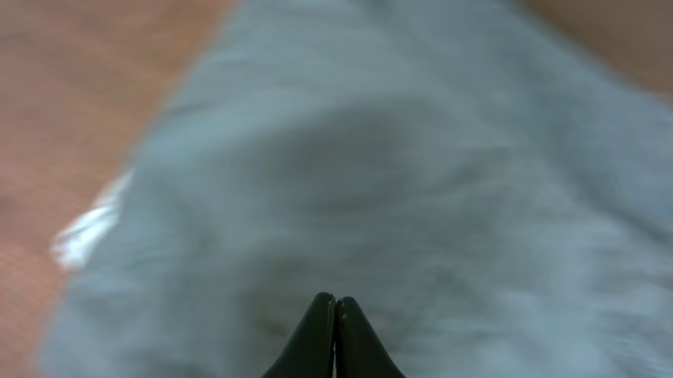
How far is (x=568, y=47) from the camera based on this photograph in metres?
0.245

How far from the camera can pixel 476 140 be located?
0.784ft

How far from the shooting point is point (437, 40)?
0.257m

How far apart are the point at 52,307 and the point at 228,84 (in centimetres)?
21.4

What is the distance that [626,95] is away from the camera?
0.766ft

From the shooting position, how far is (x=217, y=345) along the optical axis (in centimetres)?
22.8

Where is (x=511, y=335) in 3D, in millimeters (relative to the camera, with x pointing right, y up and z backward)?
(109, -92, -213)

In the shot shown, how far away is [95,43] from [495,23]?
1.096 feet

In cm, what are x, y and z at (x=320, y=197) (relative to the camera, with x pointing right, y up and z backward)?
(-1.3, -0.5, -24.2)

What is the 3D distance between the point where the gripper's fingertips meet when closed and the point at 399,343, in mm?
144

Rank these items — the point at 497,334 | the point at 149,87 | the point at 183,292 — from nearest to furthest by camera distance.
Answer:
the point at 497,334, the point at 183,292, the point at 149,87

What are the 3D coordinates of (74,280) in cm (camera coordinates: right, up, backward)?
(-20.0, -6.9, -25.6)

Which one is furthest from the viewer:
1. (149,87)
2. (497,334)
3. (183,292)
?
(149,87)

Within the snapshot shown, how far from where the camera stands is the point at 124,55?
289 mm

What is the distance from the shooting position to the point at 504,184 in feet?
0.759

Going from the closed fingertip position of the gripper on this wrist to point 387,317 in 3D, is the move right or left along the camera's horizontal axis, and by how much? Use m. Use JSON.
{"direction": "right", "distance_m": 0.033}

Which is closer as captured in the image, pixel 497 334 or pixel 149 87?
pixel 497 334

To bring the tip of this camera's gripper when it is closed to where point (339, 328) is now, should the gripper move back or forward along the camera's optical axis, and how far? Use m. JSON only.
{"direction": "back", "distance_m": 0.019}

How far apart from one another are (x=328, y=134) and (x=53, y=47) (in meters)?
0.266

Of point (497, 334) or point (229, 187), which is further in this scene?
point (229, 187)

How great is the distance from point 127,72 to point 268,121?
13.6 cm

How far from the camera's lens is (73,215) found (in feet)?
0.870

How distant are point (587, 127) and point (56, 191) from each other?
40.1 centimetres

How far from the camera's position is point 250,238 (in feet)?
0.788

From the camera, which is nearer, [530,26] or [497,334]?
[497,334]

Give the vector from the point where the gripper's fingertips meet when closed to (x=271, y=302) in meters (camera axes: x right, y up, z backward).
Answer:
(-0.044, -0.042, -0.135)

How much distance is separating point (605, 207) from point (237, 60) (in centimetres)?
28.7
